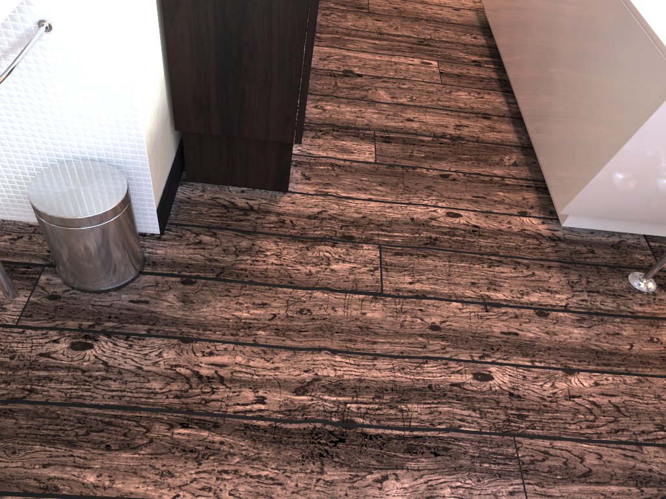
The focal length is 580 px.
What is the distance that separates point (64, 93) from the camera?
4.20 ft

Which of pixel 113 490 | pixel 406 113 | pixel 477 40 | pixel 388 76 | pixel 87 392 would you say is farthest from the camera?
pixel 477 40

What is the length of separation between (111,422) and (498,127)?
5.85ft

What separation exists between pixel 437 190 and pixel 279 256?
636mm

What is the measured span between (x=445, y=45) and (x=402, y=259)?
1.49m

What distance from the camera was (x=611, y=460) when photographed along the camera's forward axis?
4.50 feet

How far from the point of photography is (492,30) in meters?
2.84

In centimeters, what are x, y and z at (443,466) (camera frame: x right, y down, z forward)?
(25, 44, 131)

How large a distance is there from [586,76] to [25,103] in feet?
4.89

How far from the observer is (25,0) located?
1121 mm

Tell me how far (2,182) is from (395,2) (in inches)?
88.2

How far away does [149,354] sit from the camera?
1.39m

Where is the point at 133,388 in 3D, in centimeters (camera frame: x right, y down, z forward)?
(-46, 27, 133)

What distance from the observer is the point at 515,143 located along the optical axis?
2.22 metres

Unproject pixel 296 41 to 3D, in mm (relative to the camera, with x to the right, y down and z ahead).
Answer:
(-91, -575, 1434)

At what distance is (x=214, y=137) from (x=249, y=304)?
521 mm

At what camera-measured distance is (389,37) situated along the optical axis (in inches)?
107

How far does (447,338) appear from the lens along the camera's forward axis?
5.06 ft

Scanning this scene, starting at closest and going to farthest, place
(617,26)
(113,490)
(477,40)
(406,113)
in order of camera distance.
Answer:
(113,490)
(617,26)
(406,113)
(477,40)

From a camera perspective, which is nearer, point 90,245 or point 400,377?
point 90,245

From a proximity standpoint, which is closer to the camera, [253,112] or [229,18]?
[229,18]

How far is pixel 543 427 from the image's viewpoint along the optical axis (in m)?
1.40
